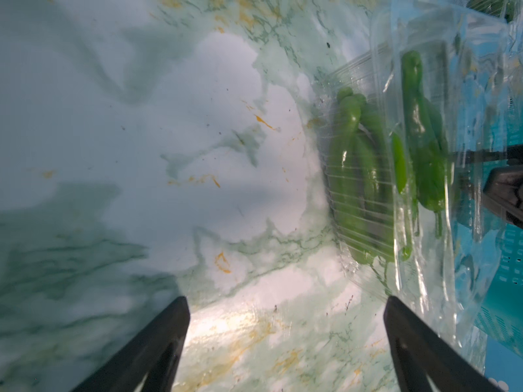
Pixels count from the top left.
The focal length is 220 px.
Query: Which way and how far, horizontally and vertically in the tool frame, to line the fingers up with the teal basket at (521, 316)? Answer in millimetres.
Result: right by 237, down by 121
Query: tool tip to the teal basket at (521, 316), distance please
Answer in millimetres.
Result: 277
